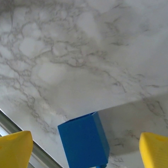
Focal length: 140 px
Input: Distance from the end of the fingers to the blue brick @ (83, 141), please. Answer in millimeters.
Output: 16
